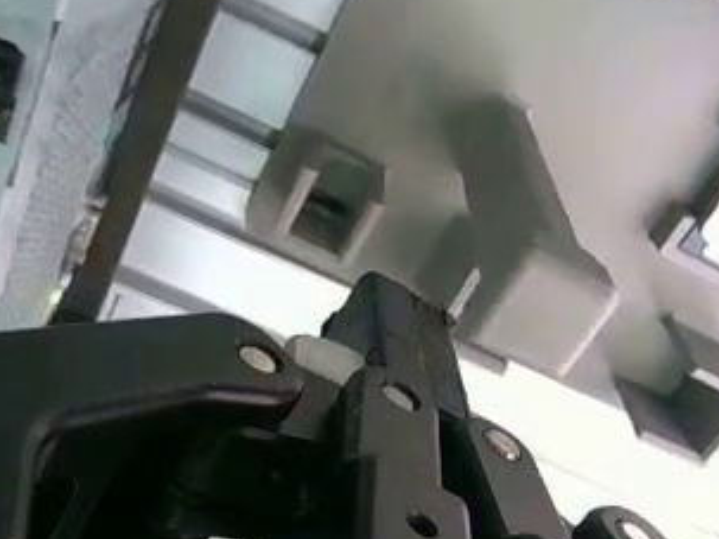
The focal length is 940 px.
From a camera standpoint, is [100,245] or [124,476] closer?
[124,476]

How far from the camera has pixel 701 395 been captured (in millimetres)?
385

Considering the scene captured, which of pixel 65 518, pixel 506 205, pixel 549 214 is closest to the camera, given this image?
pixel 65 518

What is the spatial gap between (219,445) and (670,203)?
296mm

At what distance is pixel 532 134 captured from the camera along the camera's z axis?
12.75 inches

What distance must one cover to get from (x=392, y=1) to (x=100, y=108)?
0.116 meters

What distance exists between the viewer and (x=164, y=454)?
4.00 inches

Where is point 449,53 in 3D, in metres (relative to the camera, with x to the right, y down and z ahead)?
(0.032, -0.075, 0.343)

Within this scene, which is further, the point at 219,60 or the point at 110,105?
the point at 219,60

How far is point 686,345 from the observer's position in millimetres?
366

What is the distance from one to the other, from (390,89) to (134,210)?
105 millimetres

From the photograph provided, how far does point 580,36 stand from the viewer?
340 millimetres

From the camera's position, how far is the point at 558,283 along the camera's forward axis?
22.5cm

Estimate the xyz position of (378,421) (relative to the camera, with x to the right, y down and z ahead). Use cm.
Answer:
(0.2, 1.8, 11.0)

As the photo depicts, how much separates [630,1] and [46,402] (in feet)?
0.971

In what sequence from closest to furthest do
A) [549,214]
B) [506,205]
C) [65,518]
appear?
[65,518]
[549,214]
[506,205]

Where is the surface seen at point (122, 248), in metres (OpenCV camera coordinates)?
(-0.092, -0.008, 0.362)

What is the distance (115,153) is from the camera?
0.344 meters

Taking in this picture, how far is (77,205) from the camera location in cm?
31.2

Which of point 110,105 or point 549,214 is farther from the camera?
point 110,105

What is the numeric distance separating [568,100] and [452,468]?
0.252 metres

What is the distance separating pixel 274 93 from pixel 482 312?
157 mm

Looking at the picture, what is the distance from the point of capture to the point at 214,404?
0.101 m
